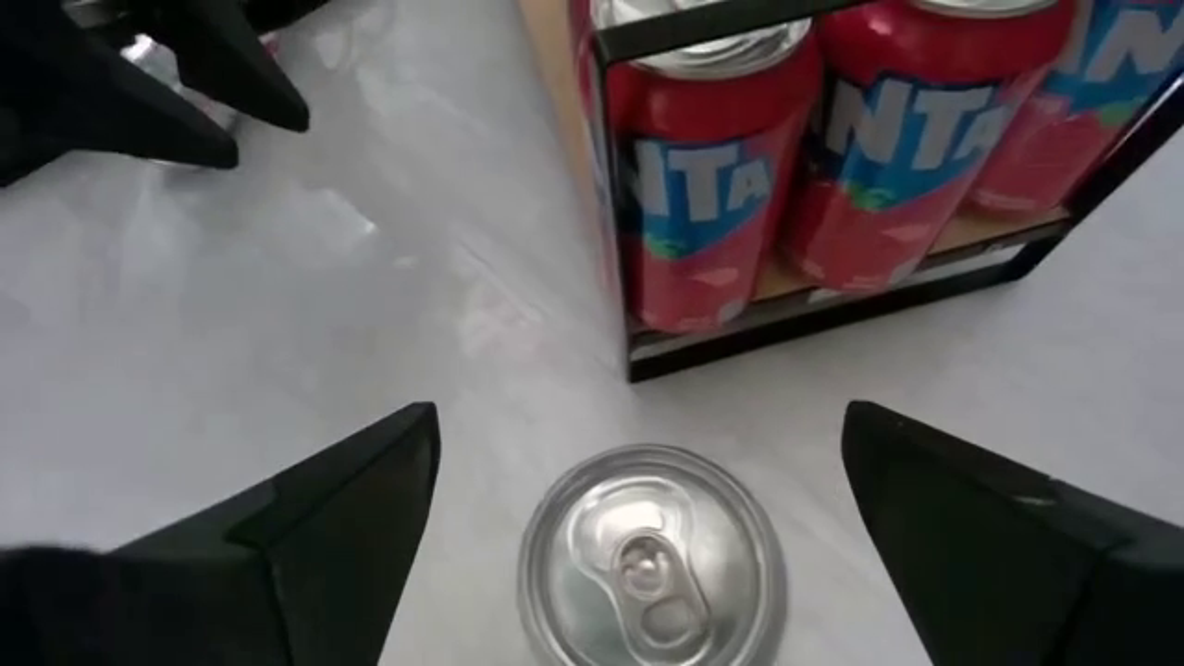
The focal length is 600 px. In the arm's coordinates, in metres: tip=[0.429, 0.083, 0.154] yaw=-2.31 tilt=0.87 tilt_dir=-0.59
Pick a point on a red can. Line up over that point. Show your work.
Red can: at (709, 100)
Spot straight below the gripper: (658, 477)
Offset right in the image: about 0.019 m
Offset up in the image: about 0.081 m
Image right, in the arm's axes = (cos(yaw), sin(yaw)) = (cos(-2.31), sin(-2.31)) = (-0.674, -0.739)
Image up, in the arm's axes = (-sin(yaw), cos(yaw)) = (0.739, -0.674)
Move = offset right * image right + offset up * image up = 0.019 * (-0.674, -0.739) + 0.081 * (0.739, -0.674) = (0.047, -0.069) m
Target = tip + move = (0.429, 0.083) + (0.047, -0.069) = (0.476, 0.014) m
Length of the move = sqrt(0.047^2 + (-0.069)^2) = 0.083 m
Lined up before the move (within 0.02 m)? 0.083 >= 0.02, so no
